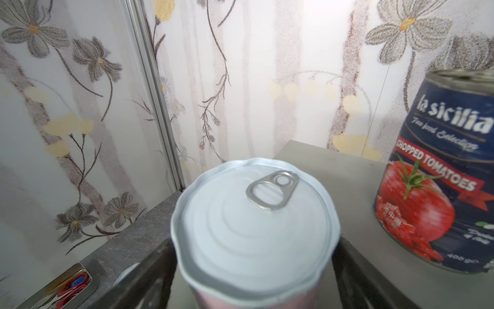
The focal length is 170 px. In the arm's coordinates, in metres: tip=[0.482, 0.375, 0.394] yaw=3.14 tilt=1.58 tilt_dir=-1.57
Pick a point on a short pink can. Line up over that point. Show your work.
Short pink can: at (256, 230)
Going straight down, the gripper lands at: (251, 248)
Error right in the image ≈ 0.003 m
Error up in the image ≈ -0.011 m, after correcting for the viewing angle (in raw pixels, the point is above the landing spot)
Image right, in the arm's axes = (cos(yaw), sin(yaw)) = (cos(3.14), sin(3.14)) = (-1.000, 0.002)
Image up, in the arm's axes = (-sin(yaw), cos(yaw)) = (-0.002, -1.000)
Move = error right × image right + error up × image up = 0.003 × (-1.000, 0.002) + (-0.011) × (-0.002, -1.000) = (-0.003, 0.011) m
Goal = tip + move = (0.482, 0.375) + (-0.003, 0.011) = (0.479, 0.386) m
Distance to move = √((-0.003)² + 0.011²) = 0.011 m
Already lined up (within 0.02 m)? 0.011 < 0.02, so yes
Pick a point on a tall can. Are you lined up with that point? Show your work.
Tall can: at (434, 203)
Going straight down, the gripper lands at: (251, 248)
Error right in the image ≈ 0.112 m
Error up in the image ≈ 0.018 m
Image right, in the arm's axes = (cos(yaw), sin(yaw)) = (cos(3.14), sin(3.14)) = (-1.000, 0.002)
Image up, in the arm's axes = (-sin(yaw), cos(yaw)) = (-0.002, -1.000)
Move = error right × image right + error up × image up = 0.112 × (-1.000, 0.002) + 0.018 × (-0.002, -1.000) = (-0.112, -0.018) m
Goal = tip + move = (0.482, 0.375) + (-0.112, -0.018) = (0.370, 0.357) m
Distance to move = √((-0.112)² + (-0.018)²) = 0.113 m
Lined up (within 0.02 m)? 0.113 ≥ 0.02, so no
